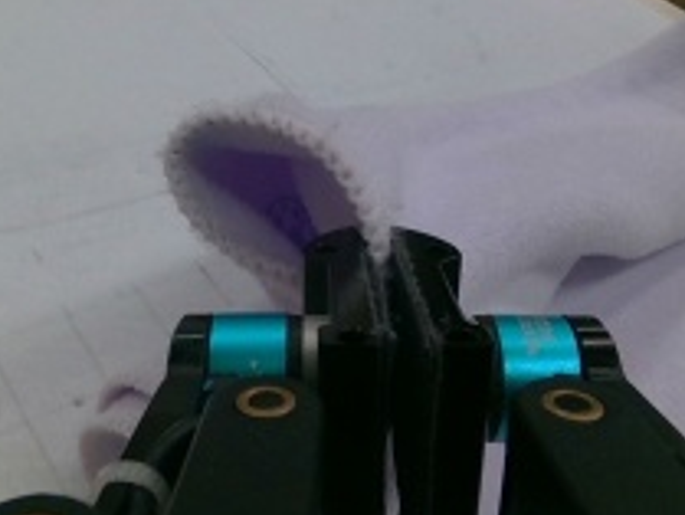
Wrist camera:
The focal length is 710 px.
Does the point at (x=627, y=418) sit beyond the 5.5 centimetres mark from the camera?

Yep

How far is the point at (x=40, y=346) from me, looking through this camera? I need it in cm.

I'd say 16.4 centimetres.

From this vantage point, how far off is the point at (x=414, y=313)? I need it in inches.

Around 3.4 inches.

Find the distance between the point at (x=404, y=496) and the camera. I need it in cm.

Close to 8.9 centimetres.

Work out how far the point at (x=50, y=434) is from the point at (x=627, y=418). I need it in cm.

Somewhere around 12.2 centimetres.

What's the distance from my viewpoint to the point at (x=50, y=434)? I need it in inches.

It's 5.9 inches away.

